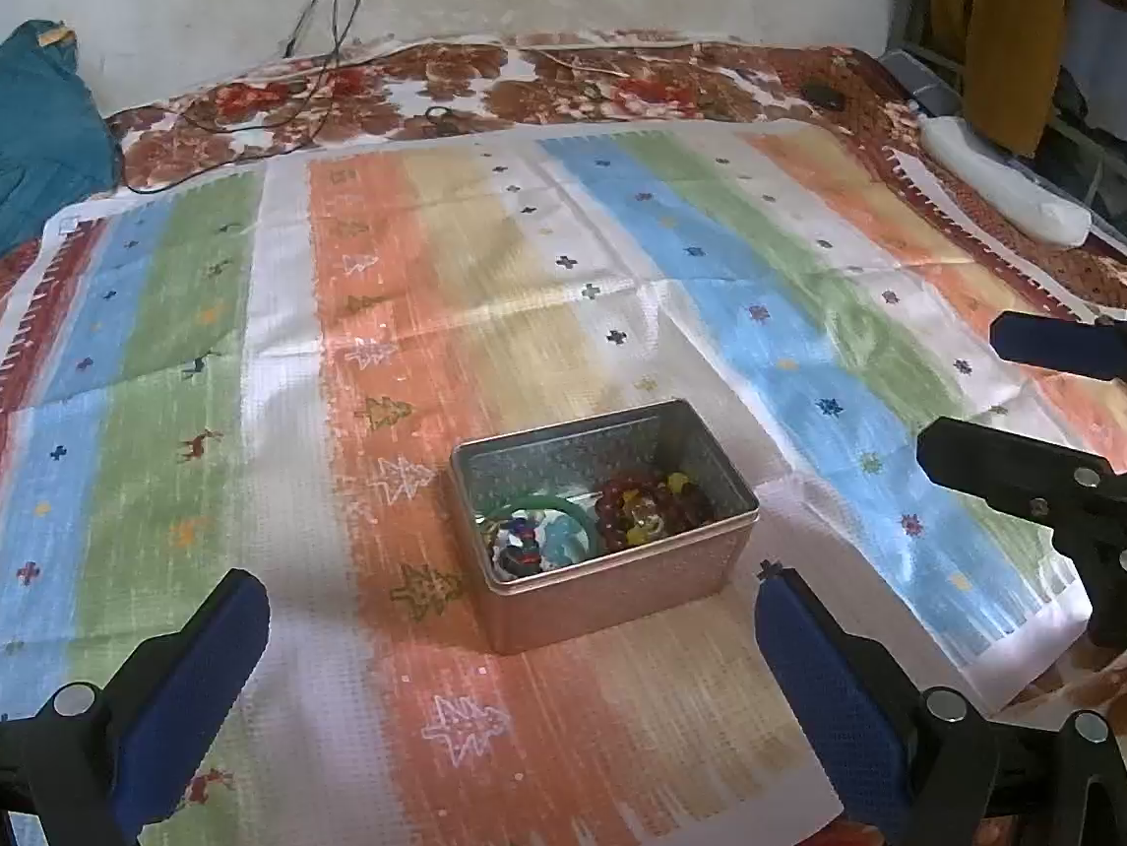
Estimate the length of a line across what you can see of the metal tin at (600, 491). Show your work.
Actual span ≈ 11.3 cm
Edge pixels: (583, 420), (633, 618)
Span in the image = √((633 - 583)² + (618 - 420)²) = 204 px
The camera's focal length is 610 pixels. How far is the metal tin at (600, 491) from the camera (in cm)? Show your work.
Distance from the camera = focal length × actual span / span in the image = 610 × 11.3 / 204 = 33.8 cm
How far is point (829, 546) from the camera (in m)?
0.320
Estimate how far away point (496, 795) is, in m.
0.234
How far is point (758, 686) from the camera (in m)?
0.269
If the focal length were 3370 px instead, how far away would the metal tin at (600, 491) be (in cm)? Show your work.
Distance from the camera = focal length × actual span / span in the image = 3370 × 11.3 / 204 = 186.7 cm
